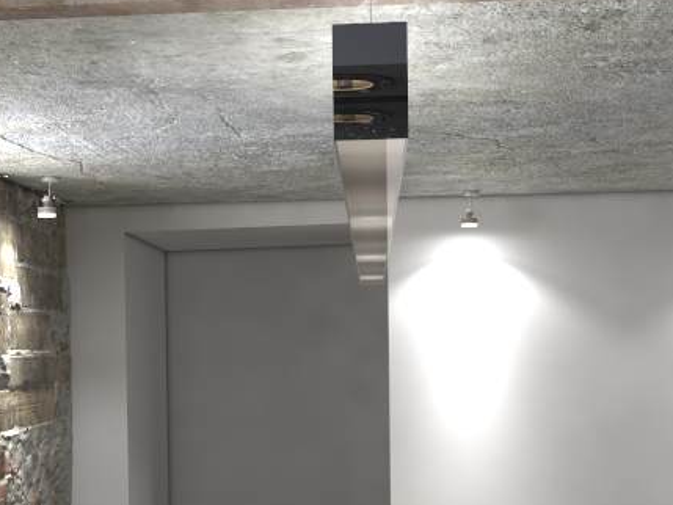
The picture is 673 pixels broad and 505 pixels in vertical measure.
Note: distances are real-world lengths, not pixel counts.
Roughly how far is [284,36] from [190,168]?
2.33 m

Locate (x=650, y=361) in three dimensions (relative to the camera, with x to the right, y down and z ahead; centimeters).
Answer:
(149, 53, 674)

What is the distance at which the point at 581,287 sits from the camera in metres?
6.77

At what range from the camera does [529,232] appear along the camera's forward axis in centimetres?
679

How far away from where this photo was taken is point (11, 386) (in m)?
5.65

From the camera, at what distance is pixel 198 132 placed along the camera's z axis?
15.3 feet

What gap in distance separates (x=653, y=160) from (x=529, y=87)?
1.81 m

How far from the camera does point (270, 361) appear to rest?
26.7ft

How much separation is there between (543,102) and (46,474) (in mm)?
3108

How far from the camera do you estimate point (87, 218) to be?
270 inches

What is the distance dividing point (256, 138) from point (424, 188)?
179 cm

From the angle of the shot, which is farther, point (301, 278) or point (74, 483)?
point (301, 278)

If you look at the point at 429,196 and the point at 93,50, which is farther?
the point at 429,196

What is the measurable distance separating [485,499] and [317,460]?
1.61m

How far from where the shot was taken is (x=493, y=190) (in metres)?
6.60

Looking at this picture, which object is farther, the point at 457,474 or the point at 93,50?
the point at 457,474

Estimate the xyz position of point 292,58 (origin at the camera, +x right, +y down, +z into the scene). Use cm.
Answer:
(-11, -48, 355)

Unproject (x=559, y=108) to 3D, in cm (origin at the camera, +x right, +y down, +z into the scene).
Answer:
(68, -43, 440)

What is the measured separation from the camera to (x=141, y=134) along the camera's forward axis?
467cm

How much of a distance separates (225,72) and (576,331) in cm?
349

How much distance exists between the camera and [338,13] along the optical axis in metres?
3.08

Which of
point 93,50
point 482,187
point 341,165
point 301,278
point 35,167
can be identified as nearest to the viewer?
point 341,165

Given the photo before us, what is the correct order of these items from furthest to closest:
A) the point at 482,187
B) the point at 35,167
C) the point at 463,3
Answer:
the point at 482,187, the point at 35,167, the point at 463,3
